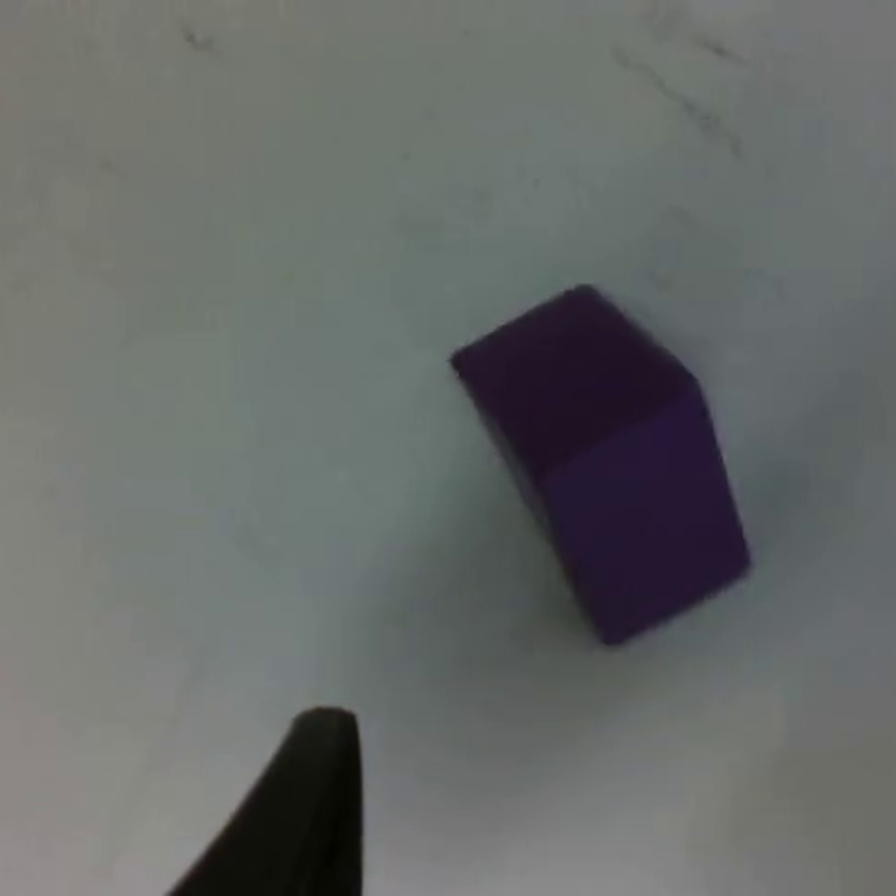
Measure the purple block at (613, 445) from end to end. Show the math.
Actual span ≈ 5.8 cm
Edges: (538, 306), (698, 601)
Apparent span = √((698 − 538)² + (601 − 306)²) = 336 px
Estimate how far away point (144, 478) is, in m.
0.204
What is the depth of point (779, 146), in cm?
20.9
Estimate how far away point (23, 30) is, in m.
0.218
